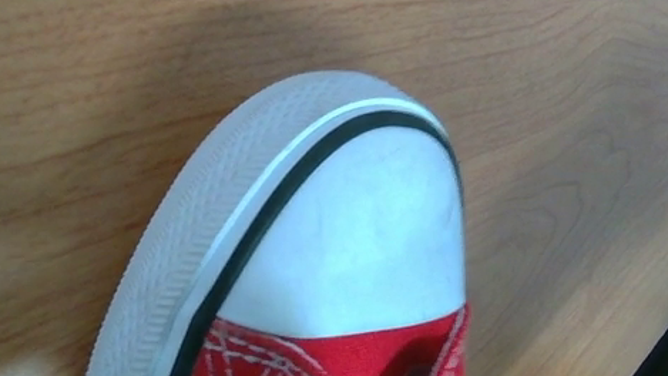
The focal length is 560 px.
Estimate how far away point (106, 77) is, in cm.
11.2
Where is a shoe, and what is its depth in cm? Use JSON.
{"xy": [295, 271], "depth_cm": 10.0}
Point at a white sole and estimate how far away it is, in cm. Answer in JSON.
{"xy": [201, 221], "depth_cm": 9.8}
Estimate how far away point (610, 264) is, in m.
0.302
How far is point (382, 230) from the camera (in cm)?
10.8
